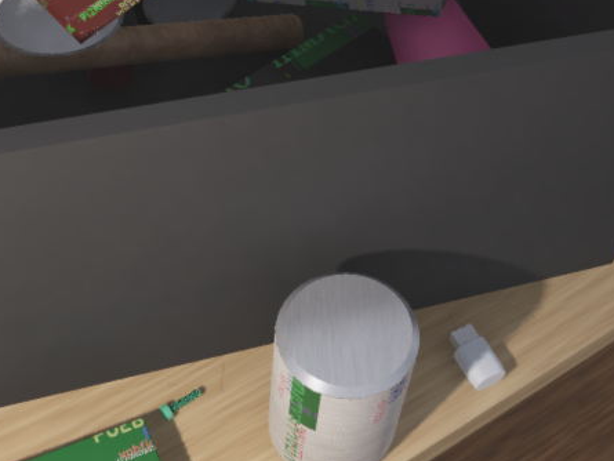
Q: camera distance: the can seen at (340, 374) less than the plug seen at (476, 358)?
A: Yes.
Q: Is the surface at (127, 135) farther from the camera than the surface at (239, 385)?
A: No.
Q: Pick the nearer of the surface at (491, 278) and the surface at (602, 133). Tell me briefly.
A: Closer: the surface at (602, 133)
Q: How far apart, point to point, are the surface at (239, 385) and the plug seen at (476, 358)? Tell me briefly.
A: approx 14.3 centimetres
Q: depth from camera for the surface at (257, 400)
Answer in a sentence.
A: Its depth is about 66.2 centimetres.
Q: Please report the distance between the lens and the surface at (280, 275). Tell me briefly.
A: Maybe 62.3 centimetres.
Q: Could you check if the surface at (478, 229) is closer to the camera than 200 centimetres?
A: Yes.
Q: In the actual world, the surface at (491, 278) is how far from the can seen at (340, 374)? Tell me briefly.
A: Roughly 18.4 centimetres in a straight line.
